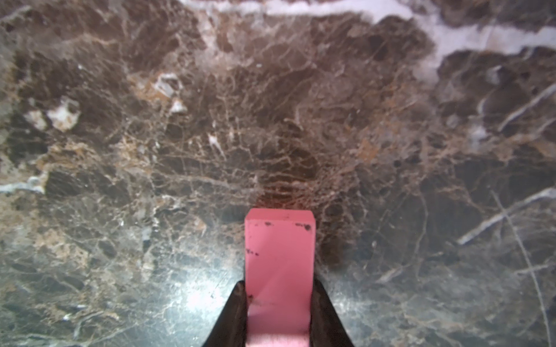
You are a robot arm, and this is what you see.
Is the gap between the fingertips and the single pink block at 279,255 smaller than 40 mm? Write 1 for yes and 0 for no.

1

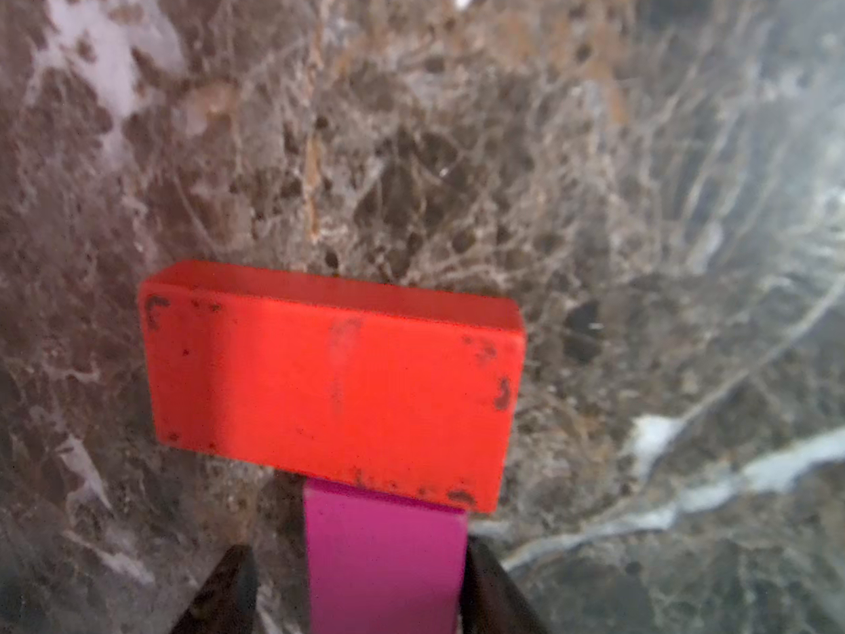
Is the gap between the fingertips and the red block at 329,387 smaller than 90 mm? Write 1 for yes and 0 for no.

1

